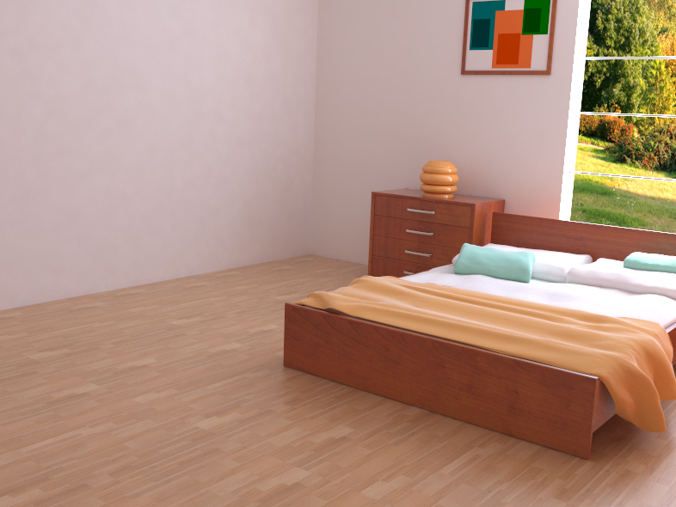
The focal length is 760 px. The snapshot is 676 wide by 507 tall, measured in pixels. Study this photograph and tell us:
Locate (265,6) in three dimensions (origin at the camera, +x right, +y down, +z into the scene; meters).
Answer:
(-0.52, -1.76, 5.47)

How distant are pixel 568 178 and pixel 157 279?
9.09 feet

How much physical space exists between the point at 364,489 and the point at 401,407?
704mm

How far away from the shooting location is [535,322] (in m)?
3.08

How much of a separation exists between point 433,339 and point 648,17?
4.63m

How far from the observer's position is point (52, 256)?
175 inches

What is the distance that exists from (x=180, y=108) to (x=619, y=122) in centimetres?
378

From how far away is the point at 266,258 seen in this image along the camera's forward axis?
5849 millimetres

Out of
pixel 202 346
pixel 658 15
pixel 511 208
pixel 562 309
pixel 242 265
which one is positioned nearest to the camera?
pixel 562 309

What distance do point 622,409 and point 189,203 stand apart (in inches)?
132

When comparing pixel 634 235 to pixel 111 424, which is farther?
pixel 634 235

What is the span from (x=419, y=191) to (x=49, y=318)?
2.64 metres

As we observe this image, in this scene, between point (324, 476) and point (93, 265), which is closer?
point (324, 476)

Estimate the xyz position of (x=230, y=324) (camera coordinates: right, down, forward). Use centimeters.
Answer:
(-58, 38, 413)

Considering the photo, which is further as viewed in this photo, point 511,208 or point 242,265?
point 242,265

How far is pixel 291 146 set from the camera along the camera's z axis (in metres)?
5.89

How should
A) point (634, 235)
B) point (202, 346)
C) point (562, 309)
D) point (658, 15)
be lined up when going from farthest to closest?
point (658, 15) → point (634, 235) → point (202, 346) → point (562, 309)

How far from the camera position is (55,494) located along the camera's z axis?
2268 millimetres

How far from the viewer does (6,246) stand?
4212mm

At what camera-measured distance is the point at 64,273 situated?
451cm

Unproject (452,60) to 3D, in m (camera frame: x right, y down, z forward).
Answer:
(0.79, -1.33, 5.24)

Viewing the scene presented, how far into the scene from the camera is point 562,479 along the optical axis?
247 cm

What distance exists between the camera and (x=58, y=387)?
123 inches
